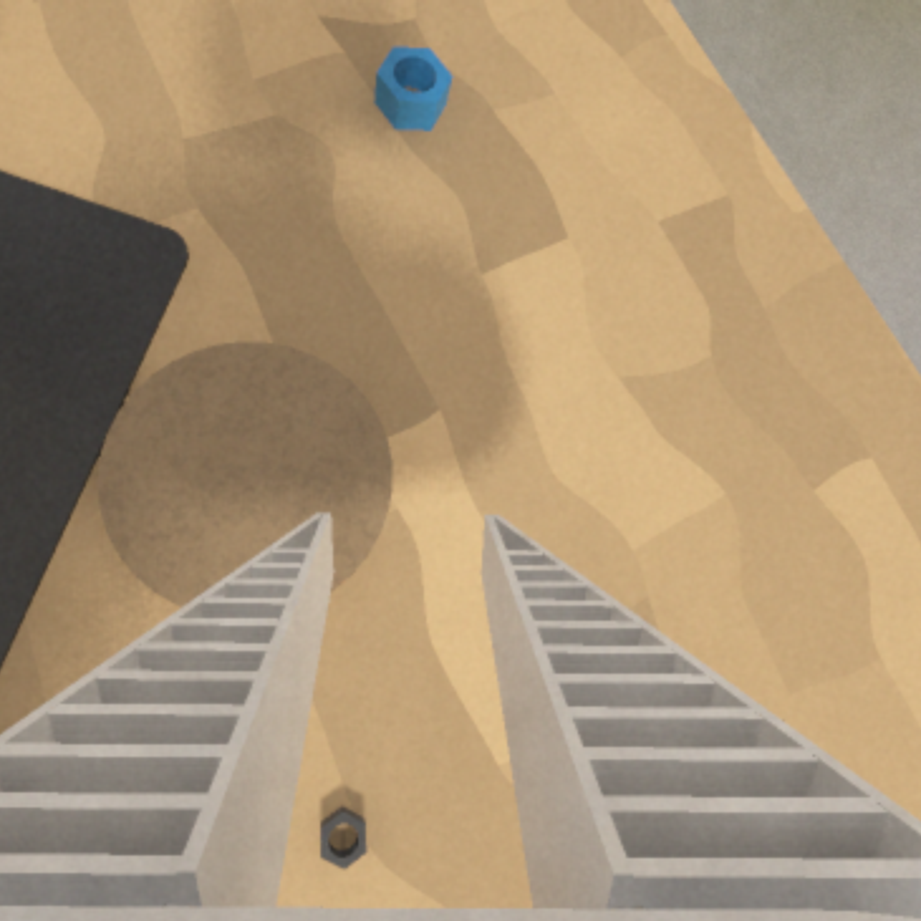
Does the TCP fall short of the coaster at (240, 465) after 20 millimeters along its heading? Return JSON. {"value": true}
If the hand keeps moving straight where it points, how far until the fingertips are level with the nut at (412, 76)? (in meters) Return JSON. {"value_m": 0.163}
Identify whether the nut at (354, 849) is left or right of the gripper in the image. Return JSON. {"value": "left"}
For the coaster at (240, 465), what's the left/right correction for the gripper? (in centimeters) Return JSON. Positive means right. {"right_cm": -5.4}
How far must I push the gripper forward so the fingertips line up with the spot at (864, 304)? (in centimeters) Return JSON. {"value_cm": 13.7}
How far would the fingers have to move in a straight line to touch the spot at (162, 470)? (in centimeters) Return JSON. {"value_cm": 9.4}
